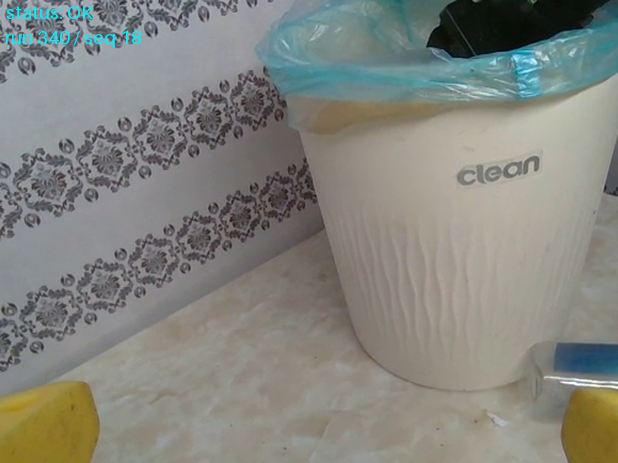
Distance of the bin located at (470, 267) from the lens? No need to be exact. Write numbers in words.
Thirty-four centimetres.
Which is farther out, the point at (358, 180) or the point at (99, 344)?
The point at (99, 344).
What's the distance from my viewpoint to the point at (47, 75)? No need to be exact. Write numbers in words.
Forty-five centimetres.
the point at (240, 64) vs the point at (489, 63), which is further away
The point at (240, 64).
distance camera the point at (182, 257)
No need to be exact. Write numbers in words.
Sixty centimetres.
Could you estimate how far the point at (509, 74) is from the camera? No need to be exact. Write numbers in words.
Twenty-four centimetres.
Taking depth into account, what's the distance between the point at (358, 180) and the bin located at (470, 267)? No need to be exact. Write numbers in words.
Ten centimetres.
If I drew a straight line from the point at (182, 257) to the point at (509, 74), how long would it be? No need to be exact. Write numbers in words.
Forty-five centimetres.
